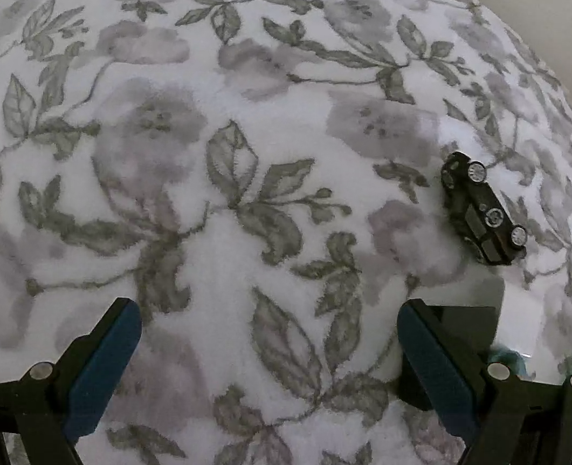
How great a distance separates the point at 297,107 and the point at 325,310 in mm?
107

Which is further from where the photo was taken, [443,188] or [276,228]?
[443,188]

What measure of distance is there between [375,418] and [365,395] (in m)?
0.015

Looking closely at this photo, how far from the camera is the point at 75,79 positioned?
0.509 feet

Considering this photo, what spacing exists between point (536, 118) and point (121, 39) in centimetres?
34.8

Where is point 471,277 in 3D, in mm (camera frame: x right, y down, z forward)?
(111, 28, 175)

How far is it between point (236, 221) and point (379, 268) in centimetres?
7.5

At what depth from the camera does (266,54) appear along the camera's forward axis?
0.186 metres

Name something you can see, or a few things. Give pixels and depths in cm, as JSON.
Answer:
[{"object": "black box", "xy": [468, 320], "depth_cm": 13.5}, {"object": "toy car", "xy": [482, 212], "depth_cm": 15.7}]

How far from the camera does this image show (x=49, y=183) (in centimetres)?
14.0

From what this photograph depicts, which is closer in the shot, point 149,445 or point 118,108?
point 149,445

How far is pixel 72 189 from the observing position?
14.2 centimetres

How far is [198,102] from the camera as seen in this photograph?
16.4 centimetres

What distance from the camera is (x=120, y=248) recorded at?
0.141 meters

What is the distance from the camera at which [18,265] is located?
12.7cm

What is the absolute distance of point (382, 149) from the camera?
181 millimetres

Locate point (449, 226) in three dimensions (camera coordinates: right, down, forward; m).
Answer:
(0.097, -0.002, 0.179)

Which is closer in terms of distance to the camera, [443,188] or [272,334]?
[272,334]
